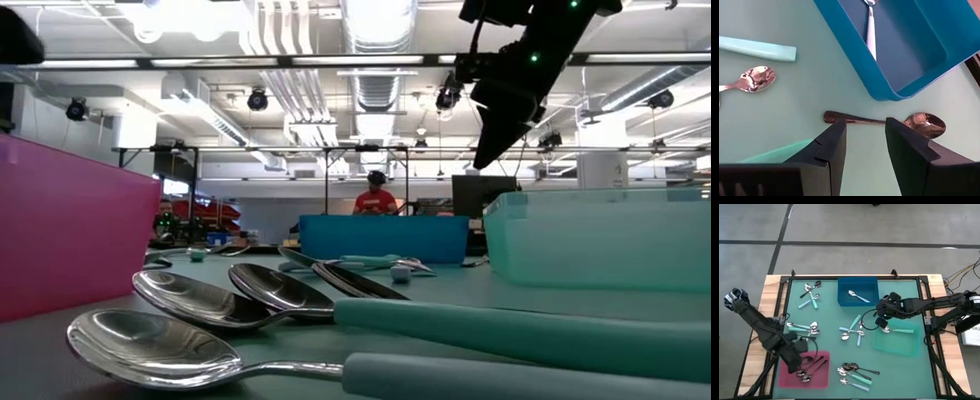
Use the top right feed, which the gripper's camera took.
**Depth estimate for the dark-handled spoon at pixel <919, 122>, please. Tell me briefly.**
Roughly 24.2 centimeters.

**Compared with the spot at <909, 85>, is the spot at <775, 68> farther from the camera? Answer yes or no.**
No

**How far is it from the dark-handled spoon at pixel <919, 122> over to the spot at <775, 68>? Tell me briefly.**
Approximately 20.4 centimeters.

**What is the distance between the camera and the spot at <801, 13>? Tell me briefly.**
25.2 centimeters.

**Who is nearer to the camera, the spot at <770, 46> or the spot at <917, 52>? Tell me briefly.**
Going with the spot at <770, 46>.

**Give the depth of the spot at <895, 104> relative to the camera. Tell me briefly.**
Close to 25.7 centimeters.

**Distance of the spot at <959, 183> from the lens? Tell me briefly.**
Maybe 4.7 centimeters.

